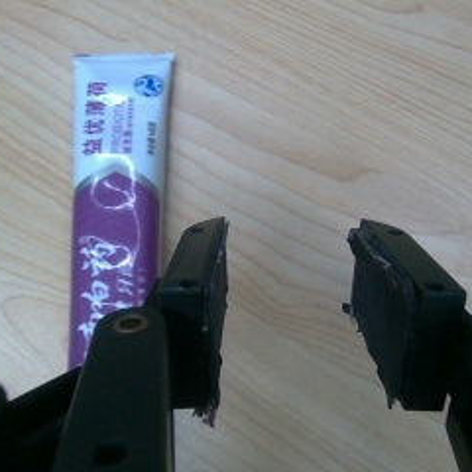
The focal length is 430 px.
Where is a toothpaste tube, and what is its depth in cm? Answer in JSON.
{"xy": [122, 83], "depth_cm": 18.7}
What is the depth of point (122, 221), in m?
0.16
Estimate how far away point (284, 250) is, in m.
0.18
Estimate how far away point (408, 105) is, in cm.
20.5
